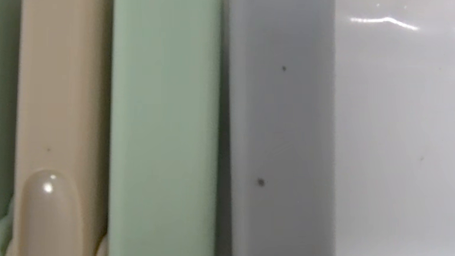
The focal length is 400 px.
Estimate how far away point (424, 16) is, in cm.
12.9
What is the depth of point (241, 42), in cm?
9.7
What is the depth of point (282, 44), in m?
0.096
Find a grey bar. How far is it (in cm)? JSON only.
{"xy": [280, 22], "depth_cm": 9.6}
